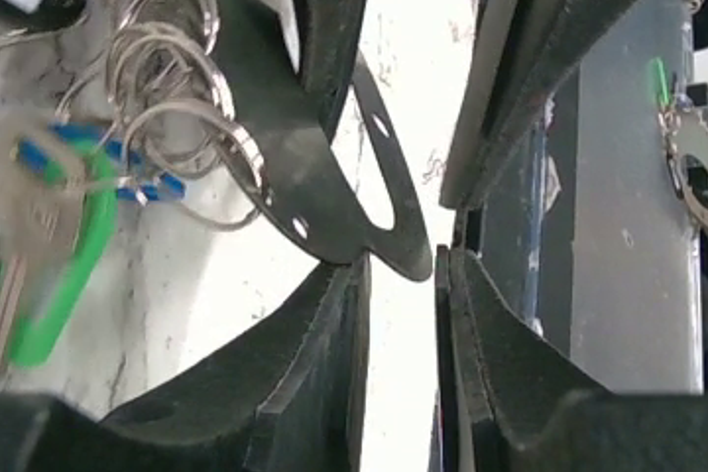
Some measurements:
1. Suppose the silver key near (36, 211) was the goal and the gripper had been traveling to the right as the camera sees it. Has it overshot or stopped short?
overshot
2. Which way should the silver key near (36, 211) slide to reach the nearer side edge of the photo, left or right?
left
